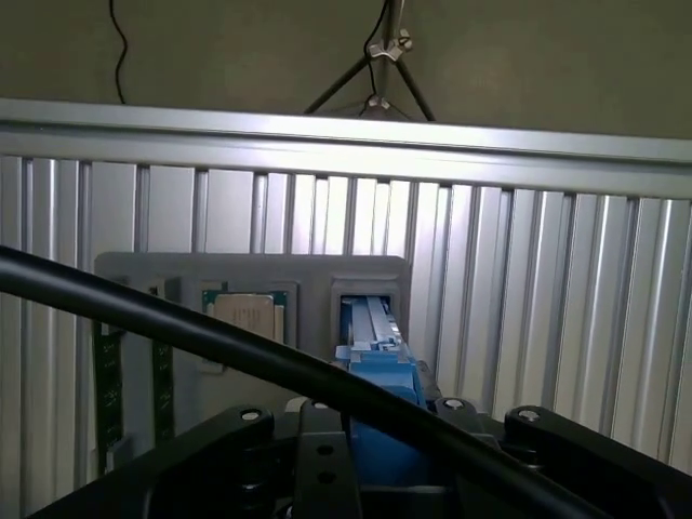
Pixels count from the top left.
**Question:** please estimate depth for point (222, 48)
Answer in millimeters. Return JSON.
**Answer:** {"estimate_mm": 1121}

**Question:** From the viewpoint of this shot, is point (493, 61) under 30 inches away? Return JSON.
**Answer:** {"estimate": false}

